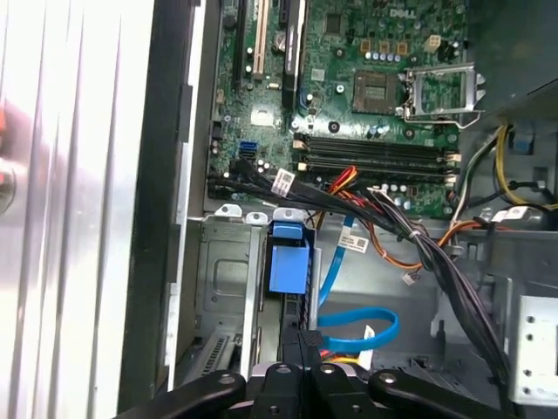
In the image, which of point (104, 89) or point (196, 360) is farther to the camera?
point (104, 89)

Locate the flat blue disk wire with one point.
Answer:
[356,344]

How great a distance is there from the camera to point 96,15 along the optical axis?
1.194 ft

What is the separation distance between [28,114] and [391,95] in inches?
14.87

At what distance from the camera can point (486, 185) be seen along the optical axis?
35.2 centimetres

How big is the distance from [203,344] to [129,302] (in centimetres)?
18.3

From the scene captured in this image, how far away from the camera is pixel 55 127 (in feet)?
1.186

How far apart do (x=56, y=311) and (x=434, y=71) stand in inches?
17.87

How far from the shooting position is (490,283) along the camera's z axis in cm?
34.3

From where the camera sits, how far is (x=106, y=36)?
364 millimetres

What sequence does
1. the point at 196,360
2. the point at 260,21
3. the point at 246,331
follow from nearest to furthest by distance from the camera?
the point at 246,331 < the point at 196,360 < the point at 260,21

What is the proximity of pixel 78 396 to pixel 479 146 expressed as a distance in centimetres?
48.8

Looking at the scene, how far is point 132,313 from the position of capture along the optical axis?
0.181 metres

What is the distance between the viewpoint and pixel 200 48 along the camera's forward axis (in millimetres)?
193

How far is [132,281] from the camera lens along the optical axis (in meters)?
0.181

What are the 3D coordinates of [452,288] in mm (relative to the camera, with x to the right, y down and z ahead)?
(126, 54, 248)

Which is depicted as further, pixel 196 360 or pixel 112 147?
pixel 112 147

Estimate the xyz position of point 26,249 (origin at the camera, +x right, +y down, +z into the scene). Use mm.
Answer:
(-262, 38, 358)
